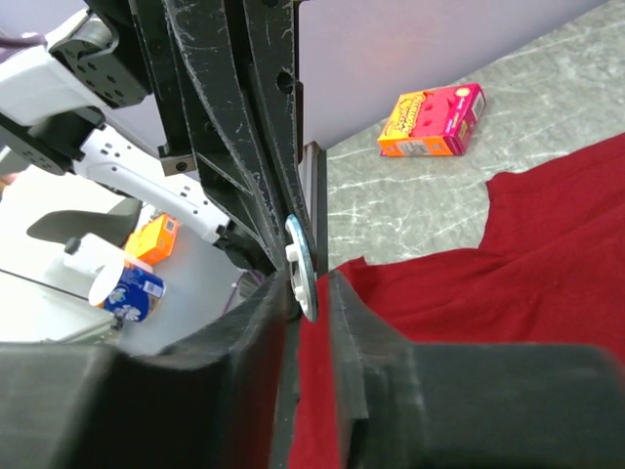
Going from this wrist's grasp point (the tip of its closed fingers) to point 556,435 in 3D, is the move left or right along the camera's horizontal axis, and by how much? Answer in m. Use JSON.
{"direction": "right", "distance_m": 0.023}

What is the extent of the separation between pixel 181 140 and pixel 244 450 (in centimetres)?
16.7

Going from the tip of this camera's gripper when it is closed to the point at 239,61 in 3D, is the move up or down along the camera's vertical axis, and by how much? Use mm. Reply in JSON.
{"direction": "up", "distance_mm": 89}

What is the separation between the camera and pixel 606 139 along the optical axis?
1.431 feet

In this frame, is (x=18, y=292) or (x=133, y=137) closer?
(x=133, y=137)

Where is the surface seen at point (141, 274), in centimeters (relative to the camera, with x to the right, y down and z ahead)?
(-36.6, 8.5, 78.2)

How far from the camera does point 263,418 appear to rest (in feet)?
0.311

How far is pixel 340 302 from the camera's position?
0.108m

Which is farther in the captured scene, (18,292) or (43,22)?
(18,292)

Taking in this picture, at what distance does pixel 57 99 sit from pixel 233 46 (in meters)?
0.287

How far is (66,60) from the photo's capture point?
0.907 feet

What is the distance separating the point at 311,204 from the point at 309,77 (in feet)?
0.743

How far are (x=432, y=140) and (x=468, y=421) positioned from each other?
0.562 metres

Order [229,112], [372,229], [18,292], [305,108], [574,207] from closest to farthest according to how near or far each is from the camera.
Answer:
1. [229,112]
2. [574,207]
3. [372,229]
4. [305,108]
5. [18,292]

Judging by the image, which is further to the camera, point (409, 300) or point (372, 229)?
point (372, 229)

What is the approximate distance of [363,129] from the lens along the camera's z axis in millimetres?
765

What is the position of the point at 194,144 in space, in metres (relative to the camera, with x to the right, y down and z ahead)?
(-0.061, -0.043, 0.187)

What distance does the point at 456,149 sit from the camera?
546 millimetres

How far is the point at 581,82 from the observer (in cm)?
50.1

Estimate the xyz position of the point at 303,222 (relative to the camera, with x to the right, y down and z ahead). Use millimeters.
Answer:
(-7, -4, 164)

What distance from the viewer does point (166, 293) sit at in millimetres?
809

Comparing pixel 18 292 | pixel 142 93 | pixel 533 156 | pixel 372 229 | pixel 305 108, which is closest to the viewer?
pixel 142 93

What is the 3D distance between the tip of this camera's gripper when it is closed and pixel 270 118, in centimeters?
6.9

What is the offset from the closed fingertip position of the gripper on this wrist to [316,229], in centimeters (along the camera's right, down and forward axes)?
(0.0, -2.4, 50.0)

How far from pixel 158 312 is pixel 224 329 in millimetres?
776

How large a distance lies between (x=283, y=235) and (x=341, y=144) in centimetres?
60.8

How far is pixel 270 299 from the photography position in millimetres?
112
